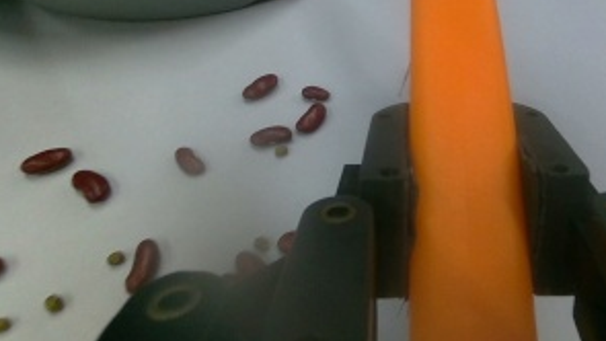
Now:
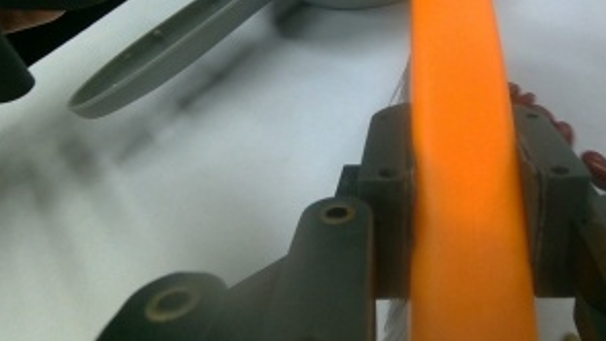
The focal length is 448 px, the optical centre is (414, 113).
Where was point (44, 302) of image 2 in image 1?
out of view
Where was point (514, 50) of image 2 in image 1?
[144, 121]
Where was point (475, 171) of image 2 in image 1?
moved
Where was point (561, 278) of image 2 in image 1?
on the gripper
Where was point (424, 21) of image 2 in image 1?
moved
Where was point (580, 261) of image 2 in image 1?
on the gripper
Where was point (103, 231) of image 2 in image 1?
out of view
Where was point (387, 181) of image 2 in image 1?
on the gripper
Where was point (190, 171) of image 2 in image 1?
out of view
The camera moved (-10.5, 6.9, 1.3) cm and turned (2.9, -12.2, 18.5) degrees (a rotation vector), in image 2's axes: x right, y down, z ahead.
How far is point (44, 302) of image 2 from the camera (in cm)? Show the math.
Match in image 1: out of view, so can't triangulate
Depth ≈ 18.6 cm
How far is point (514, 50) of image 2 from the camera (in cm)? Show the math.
Match in image 1: (144, 121)
Lens distortion: small
With the camera's turn undone = (144, 121) rotated by (-2.9, 12.2, -18.5) degrees = (276, 205)
Disparity in x = 276 − 514 = -238 px
Pixels from centre = 276 − 414 = -138 px
Depth = (focal length × move right − pixels from centre × move ahead) / disparity = (448 × (-10.5) − (-138) × 1.3) / (-238) = (-4704 − (-179.4)) / (-238) = -4524.6 / (-238) = 19.0 cm
